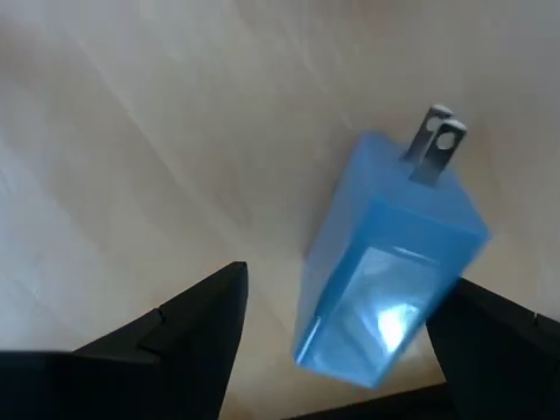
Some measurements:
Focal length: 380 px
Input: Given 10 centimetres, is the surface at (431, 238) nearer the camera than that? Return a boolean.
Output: true
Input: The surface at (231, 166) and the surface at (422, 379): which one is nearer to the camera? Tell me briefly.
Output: the surface at (231, 166)
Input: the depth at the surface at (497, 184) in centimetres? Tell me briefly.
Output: 11.7 centimetres or so.
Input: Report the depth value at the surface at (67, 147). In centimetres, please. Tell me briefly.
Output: Roughly 13.0 centimetres from the viewpoint.
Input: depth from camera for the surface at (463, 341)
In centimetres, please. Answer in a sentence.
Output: It's roughly 8.0 centimetres from the lens.
